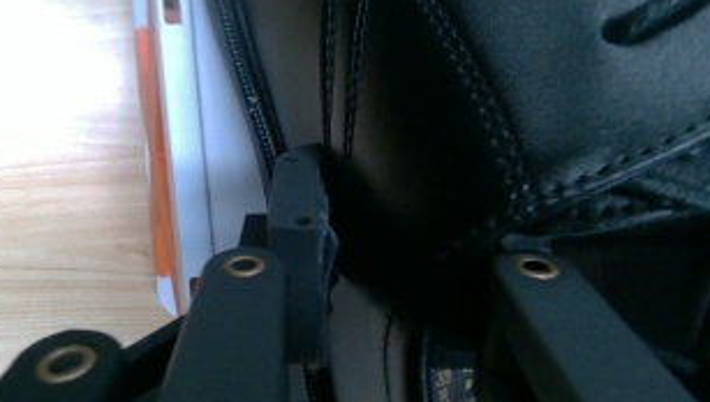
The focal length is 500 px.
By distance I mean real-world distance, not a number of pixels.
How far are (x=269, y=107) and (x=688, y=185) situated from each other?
0.331 feet

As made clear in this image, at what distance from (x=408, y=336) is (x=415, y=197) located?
0.025 metres

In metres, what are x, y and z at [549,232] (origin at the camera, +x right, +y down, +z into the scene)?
(0.031, 0.005, 0.083)

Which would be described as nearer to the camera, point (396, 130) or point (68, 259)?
point (396, 130)

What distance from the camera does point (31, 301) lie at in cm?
27.2

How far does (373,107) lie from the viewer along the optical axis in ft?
0.309

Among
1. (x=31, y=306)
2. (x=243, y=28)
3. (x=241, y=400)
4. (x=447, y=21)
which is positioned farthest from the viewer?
(x=31, y=306)

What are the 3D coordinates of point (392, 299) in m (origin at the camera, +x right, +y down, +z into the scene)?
(0.007, 0.018, 0.096)

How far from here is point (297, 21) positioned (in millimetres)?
130

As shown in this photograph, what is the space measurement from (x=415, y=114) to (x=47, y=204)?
10.27 inches

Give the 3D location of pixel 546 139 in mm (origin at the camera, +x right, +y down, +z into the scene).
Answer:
(30, -10, 81)

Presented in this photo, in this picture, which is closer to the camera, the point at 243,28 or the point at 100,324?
the point at 243,28

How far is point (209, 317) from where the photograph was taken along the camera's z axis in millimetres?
63

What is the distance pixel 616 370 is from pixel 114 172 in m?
0.284

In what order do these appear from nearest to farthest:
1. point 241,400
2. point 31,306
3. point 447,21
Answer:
point 241,400 → point 447,21 → point 31,306

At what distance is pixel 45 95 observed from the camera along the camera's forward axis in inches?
10.41

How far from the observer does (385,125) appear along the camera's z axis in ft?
0.305

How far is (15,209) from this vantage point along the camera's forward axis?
10.39 inches

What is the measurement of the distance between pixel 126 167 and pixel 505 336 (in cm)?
26.7

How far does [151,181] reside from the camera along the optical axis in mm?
289

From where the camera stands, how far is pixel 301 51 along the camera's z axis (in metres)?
0.123

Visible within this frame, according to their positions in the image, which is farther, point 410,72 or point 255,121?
point 255,121

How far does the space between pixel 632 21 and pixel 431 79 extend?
0.103 ft
